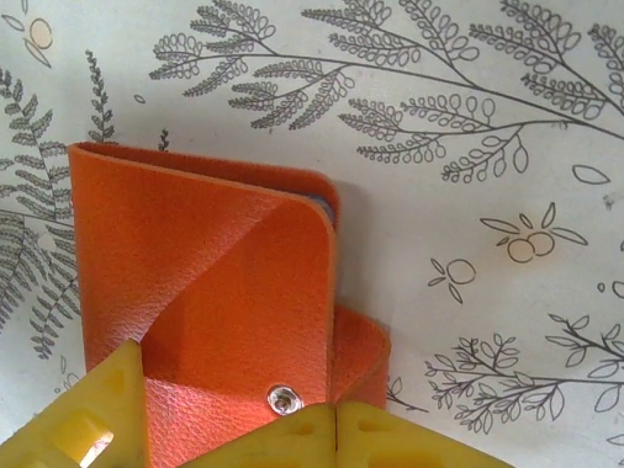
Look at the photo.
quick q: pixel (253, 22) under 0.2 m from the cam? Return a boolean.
True
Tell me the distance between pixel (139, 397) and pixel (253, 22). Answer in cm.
Roughly 8.8 cm
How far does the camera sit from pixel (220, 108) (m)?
Roughly 0.112 m
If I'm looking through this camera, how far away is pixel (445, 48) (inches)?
Roughly 3.6 in
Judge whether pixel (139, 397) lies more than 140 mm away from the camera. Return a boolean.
False
